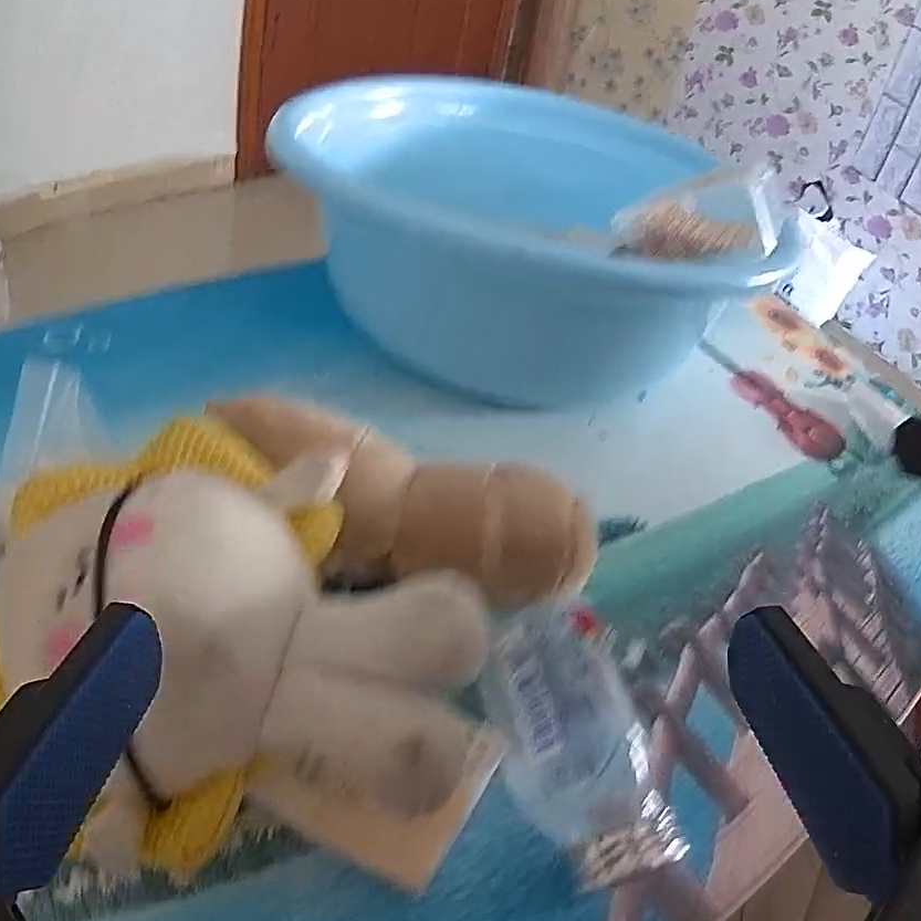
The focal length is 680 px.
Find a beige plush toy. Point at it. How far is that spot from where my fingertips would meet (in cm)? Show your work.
Where the fingertips would meet: at (440, 591), depth ~ 13.1 cm
Beige plush toy: at (502, 524), depth ~ 18.3 cm
Forward = object depth - fingertip depth = 18.3 - 13.1 = 5.2 cm
Right of the fingertips ~ 1.7 cm
Down from the fingertips ~ -0.5 cm
Total distance = sqrt(forward**2 + right**2 + down**2) = sqrt(5.2**2 + 1.7**2 + (-0.5)**2) = 5.5 cm
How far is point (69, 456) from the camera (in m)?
0.194
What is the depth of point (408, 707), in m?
0.120
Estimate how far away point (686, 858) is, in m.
0.153
